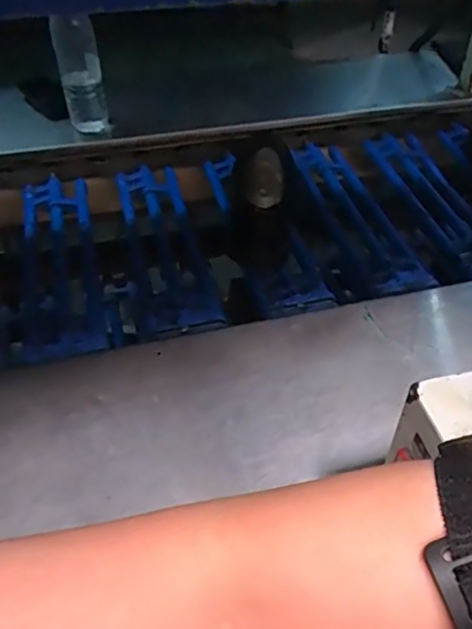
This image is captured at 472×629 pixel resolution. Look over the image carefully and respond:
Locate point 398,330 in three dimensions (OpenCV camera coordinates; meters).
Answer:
(0.181, 0.018, 0.648)

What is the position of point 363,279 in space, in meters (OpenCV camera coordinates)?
(0.172, -0.047, 0.789)

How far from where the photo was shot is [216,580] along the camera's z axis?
217mm

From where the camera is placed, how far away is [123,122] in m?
0.99

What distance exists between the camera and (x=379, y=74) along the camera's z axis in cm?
131.6

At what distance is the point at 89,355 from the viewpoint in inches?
25.35

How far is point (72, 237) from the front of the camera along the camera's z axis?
3.400 ft

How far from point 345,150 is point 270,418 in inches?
26.21

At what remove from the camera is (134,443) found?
0.55m

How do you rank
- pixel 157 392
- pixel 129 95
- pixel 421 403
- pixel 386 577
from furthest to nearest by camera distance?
pixel 129 95, pixel 157 392, pixel 421 403, pixel 386 577

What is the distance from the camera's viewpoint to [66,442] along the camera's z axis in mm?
559

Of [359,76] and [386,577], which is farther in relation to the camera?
[359,76]

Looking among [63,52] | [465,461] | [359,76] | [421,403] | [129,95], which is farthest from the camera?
[359,76]

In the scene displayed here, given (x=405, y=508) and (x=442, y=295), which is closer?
(x=405, y=508)

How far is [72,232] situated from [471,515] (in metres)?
0.92

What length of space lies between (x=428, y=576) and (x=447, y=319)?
0.50 meters

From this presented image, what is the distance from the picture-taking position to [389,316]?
0.67 m

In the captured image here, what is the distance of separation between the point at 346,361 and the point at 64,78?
2.034 feet

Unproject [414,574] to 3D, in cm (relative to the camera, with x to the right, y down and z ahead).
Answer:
(6.5, 9.4, 20.7)

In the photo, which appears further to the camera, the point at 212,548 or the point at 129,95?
the point at 129,95

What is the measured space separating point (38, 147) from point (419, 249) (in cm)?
70.9

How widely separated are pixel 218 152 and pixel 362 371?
56.0 cm

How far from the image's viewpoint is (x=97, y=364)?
622mm
